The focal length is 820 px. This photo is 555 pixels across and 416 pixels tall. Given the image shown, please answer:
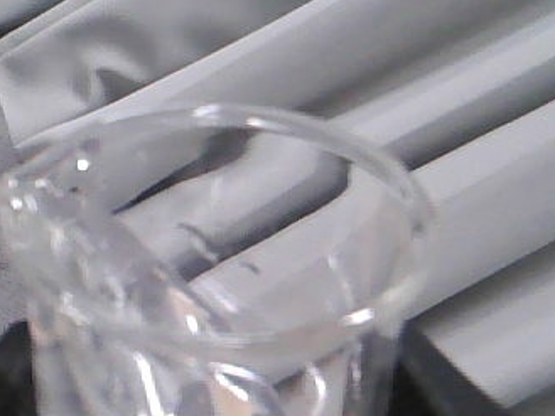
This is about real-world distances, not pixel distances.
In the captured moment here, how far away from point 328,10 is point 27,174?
507 mm

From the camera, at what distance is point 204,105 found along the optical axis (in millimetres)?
640

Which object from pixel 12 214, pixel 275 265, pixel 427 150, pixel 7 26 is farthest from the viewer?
pixel 7 26

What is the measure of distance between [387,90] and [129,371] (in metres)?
0.608

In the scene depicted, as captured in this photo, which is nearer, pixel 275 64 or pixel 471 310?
pixel 471 310

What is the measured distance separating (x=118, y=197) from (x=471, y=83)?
483 millimetres

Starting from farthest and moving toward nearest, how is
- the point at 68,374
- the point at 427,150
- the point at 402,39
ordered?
the point at 402,39 → the point at 427,150 → the point at 68,374

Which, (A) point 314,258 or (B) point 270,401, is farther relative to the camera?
(A) point 314,258

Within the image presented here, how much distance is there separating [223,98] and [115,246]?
52.2 centimetres

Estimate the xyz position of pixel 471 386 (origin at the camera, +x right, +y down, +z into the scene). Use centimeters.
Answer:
(2.2, 2.0, 9.8)

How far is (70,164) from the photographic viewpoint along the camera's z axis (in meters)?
0.147

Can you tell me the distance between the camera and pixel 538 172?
0.557 metres

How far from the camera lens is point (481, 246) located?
57.4cm

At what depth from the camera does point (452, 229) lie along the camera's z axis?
1.862 feet

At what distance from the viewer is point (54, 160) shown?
0.479 feet

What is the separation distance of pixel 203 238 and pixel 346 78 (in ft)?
1.731

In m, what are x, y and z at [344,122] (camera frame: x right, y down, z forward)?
(0.053, -0.067, 0.647)

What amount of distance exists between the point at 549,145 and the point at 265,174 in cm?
43.3

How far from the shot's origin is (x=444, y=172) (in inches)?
22.79

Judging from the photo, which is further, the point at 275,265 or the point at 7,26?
the point at 7,26

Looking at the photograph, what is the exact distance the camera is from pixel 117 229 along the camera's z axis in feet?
0.452

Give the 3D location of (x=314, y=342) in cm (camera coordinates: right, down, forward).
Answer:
(0.3, 1.2, 7.7)

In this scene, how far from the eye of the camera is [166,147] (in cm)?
15.6
